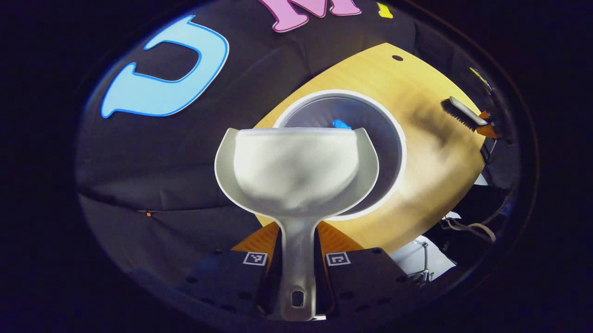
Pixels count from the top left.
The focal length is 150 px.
**Question:** Could you work out the distance between the dustpan at (296, 169) and the surface at (347, 262)? Use a full sentence.
**Answer:** Taking depth into account, the dustpan at (296, 169) and the surface at (347, 262) are 10cm apart.

**Question:** If I'm looking through this camera, how far away is the surface at (295, 191)? Use a full sentence.
**Answer:** From the lens, the surface at (295, 191) is about 14cm away.

**Question:** Tell me the distance from the viewpoint to the dustpan at (296, 169). Use a full sentence.
**Answer:** The dustpan at (296, 169) sits 14cm from the camera.

